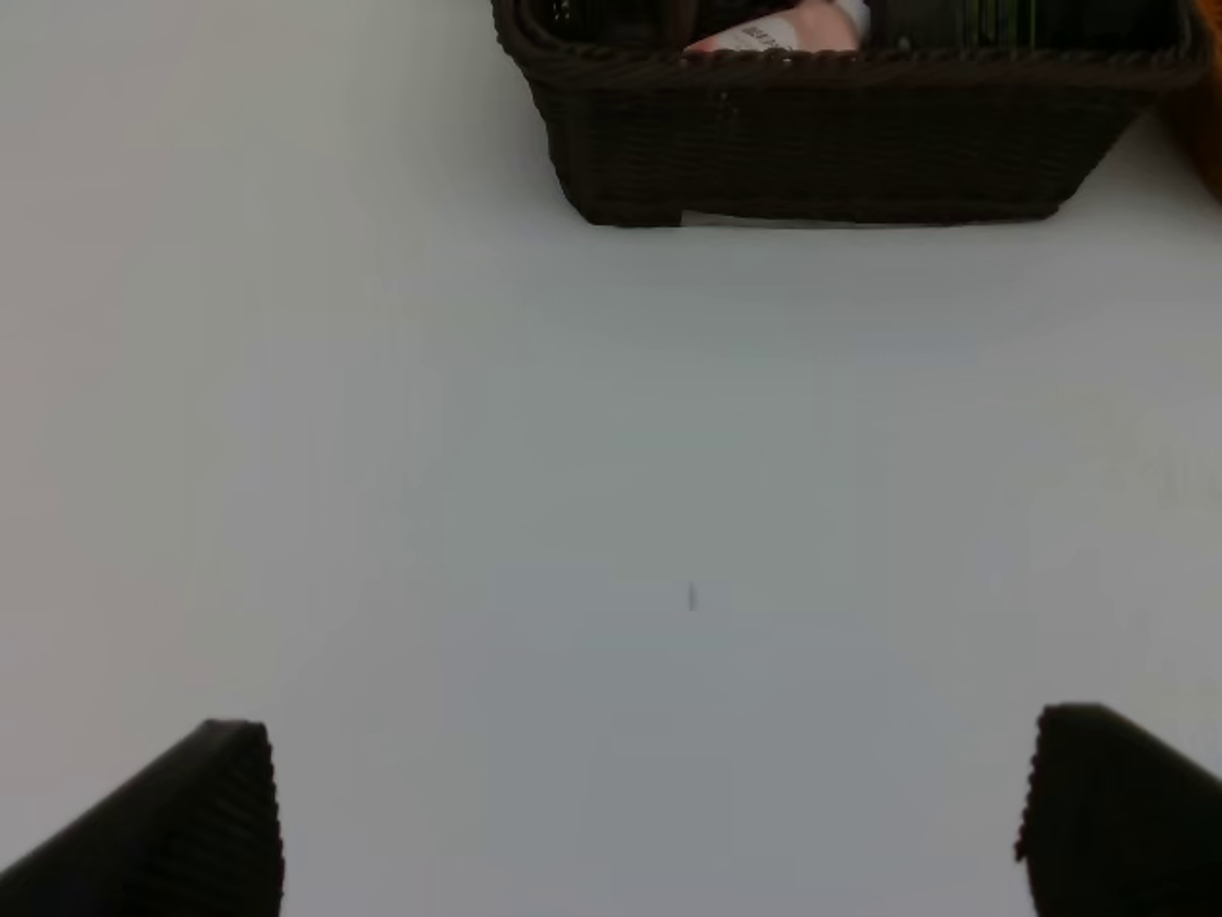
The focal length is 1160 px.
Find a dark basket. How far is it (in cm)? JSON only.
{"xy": [841, 144], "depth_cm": 48.6}
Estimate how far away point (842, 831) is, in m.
0.372
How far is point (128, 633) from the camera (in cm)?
40.0
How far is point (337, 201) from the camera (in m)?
0.529
